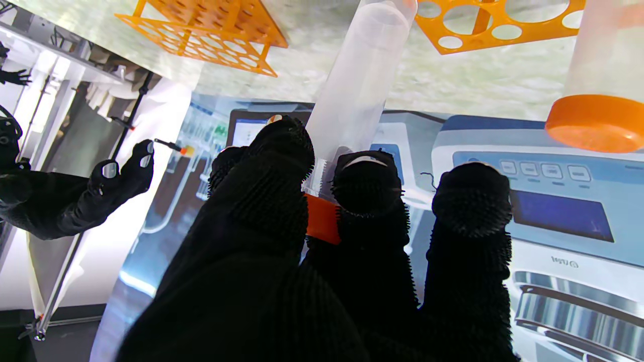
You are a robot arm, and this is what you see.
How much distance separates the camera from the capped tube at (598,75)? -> Around 10.8 cm.
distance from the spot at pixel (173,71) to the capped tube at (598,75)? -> Around 91.3 cm.
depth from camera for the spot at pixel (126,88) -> Around 145.1 cm.
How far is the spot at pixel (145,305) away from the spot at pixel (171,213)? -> Around 33.8 cm.
